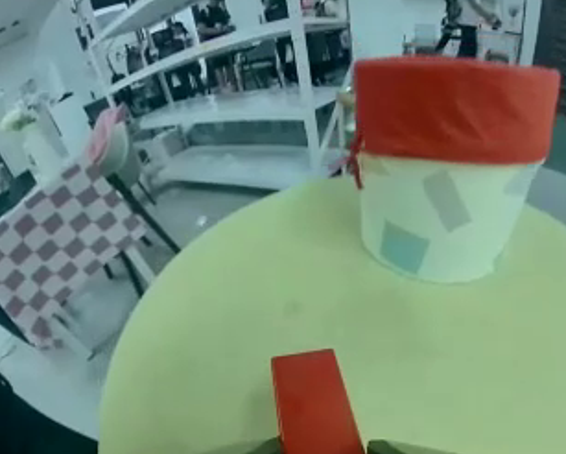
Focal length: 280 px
Between the red block at column 321, row 421 and the bucket at column 456, row 157, the distance is 183 millimeters.
The depth gap between the red block at column 321, row 421 and the farther bucket at column 456, row 157 is 71 millimeters.
In this photo, of the surface at column 242, row 392 and the surface at column 128, row 298, the more distant one is the surface at column 128, row 298.
